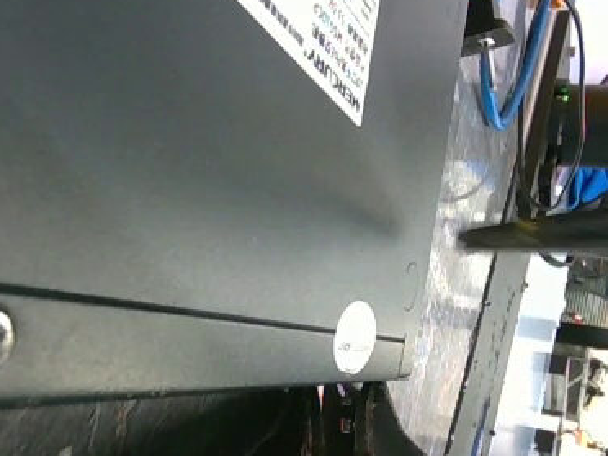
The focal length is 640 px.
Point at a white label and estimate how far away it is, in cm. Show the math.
Location: (357, 327)
Edges: (351, 373), (359, 300)
Apparent size = √((359 - 351)² + (373 - 300)²) = 73 px
Actual size ≈ 1.3 cm
Depth = focal length × actual size / apparent size = 640 × 1.3 / 73 = 11.4 cm
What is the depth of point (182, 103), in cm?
6.3
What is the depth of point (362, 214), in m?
0.11
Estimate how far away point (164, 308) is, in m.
0.07
